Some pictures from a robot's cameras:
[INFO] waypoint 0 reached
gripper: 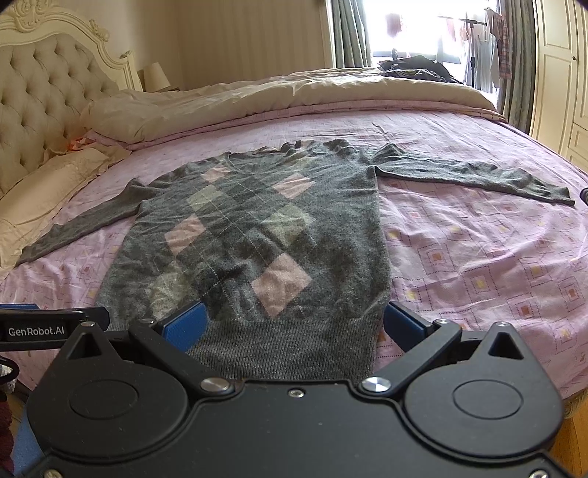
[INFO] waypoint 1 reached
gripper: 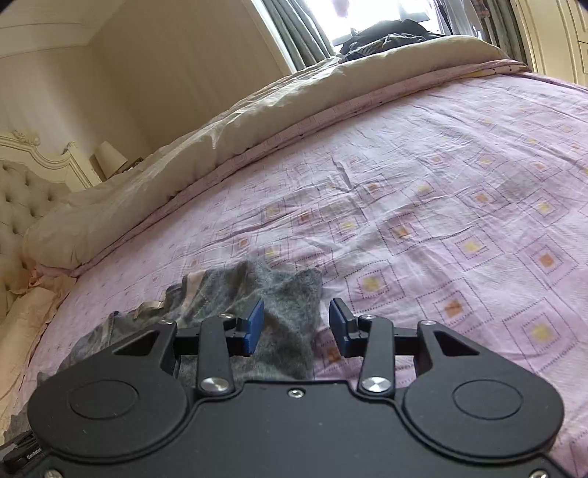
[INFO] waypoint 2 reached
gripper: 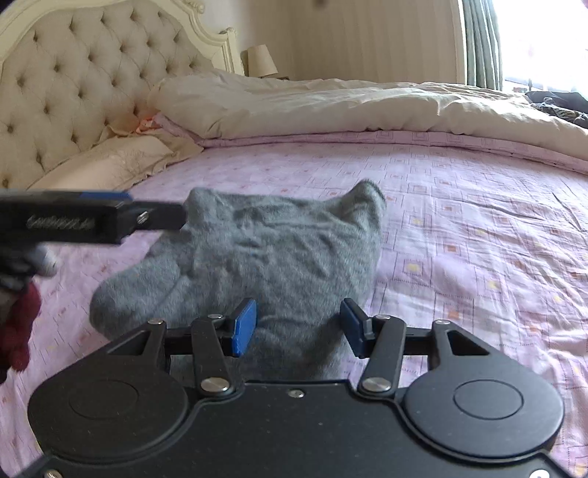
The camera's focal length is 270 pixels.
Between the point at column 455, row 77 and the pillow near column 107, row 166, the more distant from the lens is the point at column 455, row 77.
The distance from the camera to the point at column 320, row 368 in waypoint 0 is 20.6 centimetres.
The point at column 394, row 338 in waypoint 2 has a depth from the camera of 8.0 centimetres.
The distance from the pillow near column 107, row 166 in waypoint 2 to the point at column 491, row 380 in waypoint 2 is 79.9 centimetres.
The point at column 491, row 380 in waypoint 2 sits 4.8 centimetres from the camera.
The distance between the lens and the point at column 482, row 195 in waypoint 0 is 34.7 centimetres.
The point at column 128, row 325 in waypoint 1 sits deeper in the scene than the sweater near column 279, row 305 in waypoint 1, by 10.3 centimetres.
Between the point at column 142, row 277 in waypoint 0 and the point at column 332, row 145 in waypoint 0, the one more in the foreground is the point at column 142, row 277 in waypoint 0.
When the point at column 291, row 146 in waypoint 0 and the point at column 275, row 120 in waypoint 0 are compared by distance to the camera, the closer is the point at column 291, row 146 in waypoint 0.
